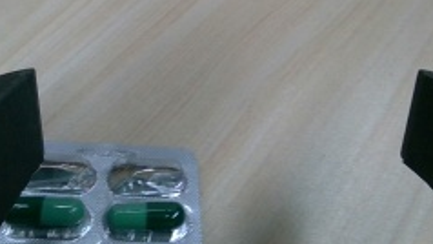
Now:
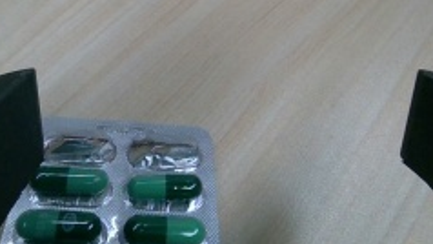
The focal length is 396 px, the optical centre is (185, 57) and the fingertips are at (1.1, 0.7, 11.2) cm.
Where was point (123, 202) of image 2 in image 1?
[101, 232]
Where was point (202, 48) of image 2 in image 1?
[188, 63]
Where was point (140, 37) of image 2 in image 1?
[124, 53]
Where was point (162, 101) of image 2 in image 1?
[146, 121]
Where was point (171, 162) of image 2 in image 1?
[154, 188]
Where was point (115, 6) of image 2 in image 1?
[98, 20]
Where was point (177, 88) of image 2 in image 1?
[161, 107]
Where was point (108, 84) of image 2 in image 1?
[89, 104]
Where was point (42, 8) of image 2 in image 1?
[21, 24]
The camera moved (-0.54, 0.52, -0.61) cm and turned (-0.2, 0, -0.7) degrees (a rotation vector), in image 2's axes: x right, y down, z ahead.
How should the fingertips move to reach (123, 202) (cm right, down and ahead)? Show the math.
Same point in image 1: (101, 232)
Lens distortion: small
Without the rotation = (101, 232) rotated by (0.2, 0, 0.7) degrees = (99, 229)
Disparity in y = 229 - 202 = 27 px
Pixels from centre = 229 - 57 = 172 px
Depth = (focal length * move down - pixels from centre * move ahead) / disparity = (396 * 0.52 - 172 * (-0.61)) / 27 = (205.92 - (-104.92)) / 27 = 310.84 / 27 = 11.5 cm
Right of the camera = (x - centre x) * depth / focal length = (123 - 185) * 11.5 / 396 = -1.8 cm
Down from the camera = (y - centre y) * depth / focal length = (202 - 57) * 11.5 / 396 = 4.2 cm
Offset = (right, down, depth) - fingertips = (-1.8, 4.2, 11.5) - (1.1, 0.7, 11.2) = (-2.9, 3.5, 0.3) cm
Between the fingers? no
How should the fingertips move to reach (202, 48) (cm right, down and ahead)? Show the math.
Same point in image 1: (188, 63)
Lens distortion: small
Without the rotation = (188, 63) rotated by (0.2, 0, 0.7) degrees = (188, 62)
Disparity in x = 188 - 202 = -14 px
Pixels from centre = 188 - 185 = 3 px
Depth = (focal length * move right - pixels from centre * move ahead) / disparity = (396 * (-0.54) - 3 * (-0.61)) / (-14) = (-213.84 - (-1.83)) / (-14) = -212.01 / (-14) = 15.1 cm
Right of the camera = (x - centre x) * depth / focal length = (202 - 185) * 15.1 / 396 = 0.6 cm
Down from the camera = (y - centre y) * depth / focal length = (48 - 57) * 15.1 / 396 = -0.3 cm
Offset = (right, down, depth) - fingertips = (0.6, -0.3, 15.1) - (1.1, 0.7, 11.2) = (-0.5, -1.0, 3.9) cm
Between the fingers? no
